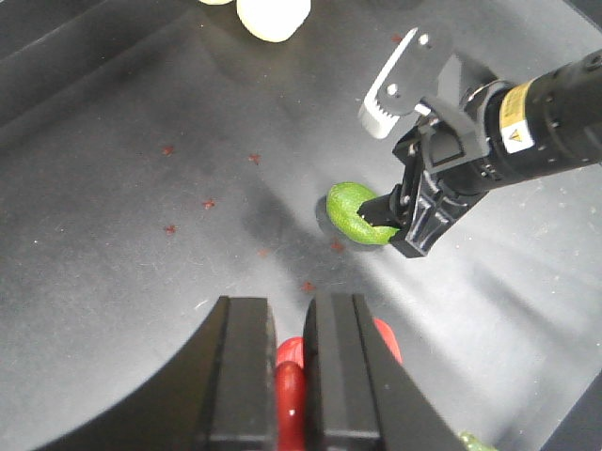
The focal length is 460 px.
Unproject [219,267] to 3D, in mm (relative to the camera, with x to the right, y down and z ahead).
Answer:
(-72, 65, 478)

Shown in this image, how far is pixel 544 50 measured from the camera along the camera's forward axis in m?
0.611

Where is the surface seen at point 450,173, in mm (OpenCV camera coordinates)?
(113, -22, 327)

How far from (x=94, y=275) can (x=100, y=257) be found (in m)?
0.018

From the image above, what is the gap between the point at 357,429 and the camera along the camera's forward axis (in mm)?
69

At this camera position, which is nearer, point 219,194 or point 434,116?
point 434,116

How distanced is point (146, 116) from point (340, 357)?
48.9 centimetres

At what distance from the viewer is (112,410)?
69 mm

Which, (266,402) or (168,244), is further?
(168,244)

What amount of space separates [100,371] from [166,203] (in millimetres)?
174

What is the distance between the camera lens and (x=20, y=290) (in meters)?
0.452

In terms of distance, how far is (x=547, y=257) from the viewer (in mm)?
517

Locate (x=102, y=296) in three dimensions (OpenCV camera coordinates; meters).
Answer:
(-0.184, 0.090, 0.457)

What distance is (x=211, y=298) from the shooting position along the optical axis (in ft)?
1.531

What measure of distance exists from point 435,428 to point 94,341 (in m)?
0.438

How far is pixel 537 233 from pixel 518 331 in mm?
114

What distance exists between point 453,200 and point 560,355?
0.268 m

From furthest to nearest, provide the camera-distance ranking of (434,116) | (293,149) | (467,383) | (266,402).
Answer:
(293,149) → (467,383) → (434,116) → (266,402)

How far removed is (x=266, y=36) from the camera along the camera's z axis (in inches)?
21.35

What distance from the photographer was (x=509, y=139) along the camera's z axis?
0.929ft

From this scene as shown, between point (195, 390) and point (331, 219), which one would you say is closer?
point (195, 390)

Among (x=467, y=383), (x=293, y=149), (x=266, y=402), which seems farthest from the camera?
(x=293, y=149)

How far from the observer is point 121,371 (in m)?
0.437
